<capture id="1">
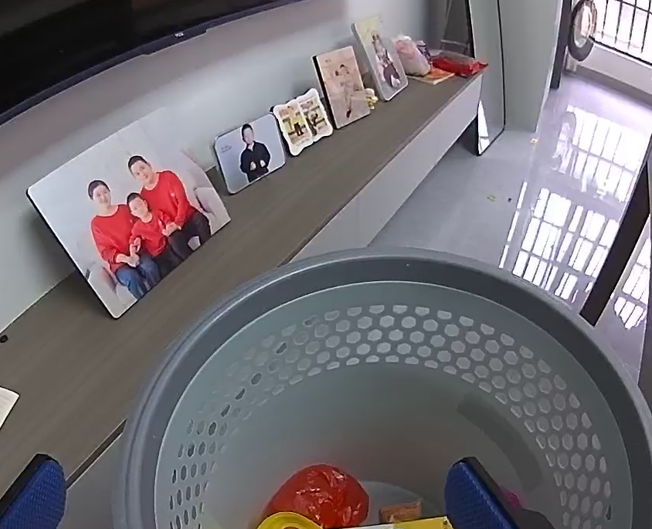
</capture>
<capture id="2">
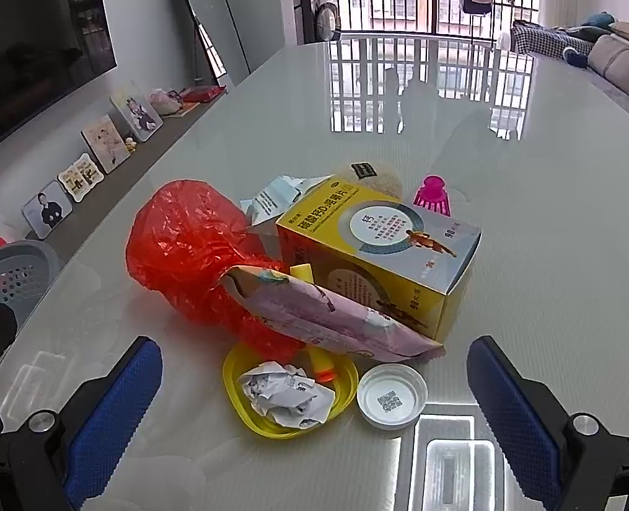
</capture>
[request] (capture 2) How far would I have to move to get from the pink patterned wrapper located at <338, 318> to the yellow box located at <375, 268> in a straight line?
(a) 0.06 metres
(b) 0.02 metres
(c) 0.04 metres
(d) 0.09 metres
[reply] (c)
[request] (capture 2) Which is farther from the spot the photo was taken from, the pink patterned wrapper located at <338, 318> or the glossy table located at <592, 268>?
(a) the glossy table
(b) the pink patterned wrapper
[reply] (a)
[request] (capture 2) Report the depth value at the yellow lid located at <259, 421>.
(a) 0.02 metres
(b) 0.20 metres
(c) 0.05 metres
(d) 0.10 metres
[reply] (b)
